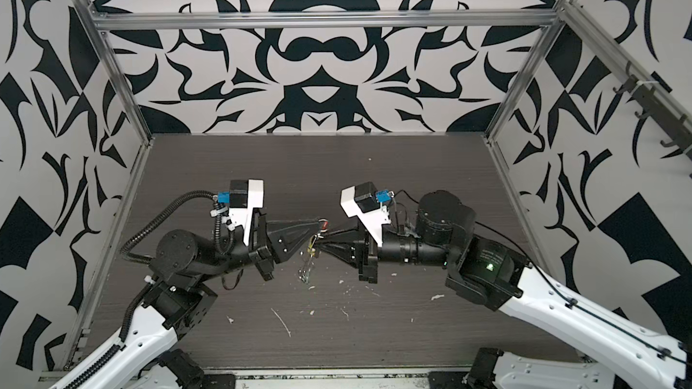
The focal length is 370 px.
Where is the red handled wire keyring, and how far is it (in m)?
(333, 288), 0.897 m
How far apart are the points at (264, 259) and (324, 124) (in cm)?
80.8
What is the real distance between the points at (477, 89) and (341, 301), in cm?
77.9
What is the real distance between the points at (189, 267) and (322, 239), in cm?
19.5
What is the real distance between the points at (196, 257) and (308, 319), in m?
0.472
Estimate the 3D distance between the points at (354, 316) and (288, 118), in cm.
66.6
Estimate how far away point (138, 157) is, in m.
1.240
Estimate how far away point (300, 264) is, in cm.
55.0
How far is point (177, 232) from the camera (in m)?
0.487
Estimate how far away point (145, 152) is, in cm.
125.1
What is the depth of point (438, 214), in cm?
46.3
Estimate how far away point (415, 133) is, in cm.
127.2
